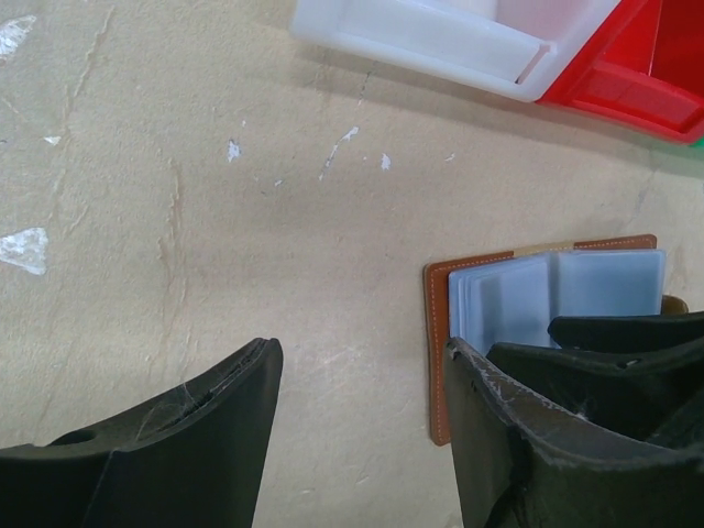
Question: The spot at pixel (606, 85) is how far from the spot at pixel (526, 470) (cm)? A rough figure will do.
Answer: about 22 cm

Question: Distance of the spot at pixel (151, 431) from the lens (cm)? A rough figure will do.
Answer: about 8 cm

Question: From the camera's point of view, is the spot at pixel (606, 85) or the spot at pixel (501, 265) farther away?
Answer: the spot at pixel (501, 265)

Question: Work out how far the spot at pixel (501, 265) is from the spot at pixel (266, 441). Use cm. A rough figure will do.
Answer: about 17 cm

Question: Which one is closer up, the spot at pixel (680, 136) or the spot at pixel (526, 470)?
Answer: the spot at pixel (526, 470)

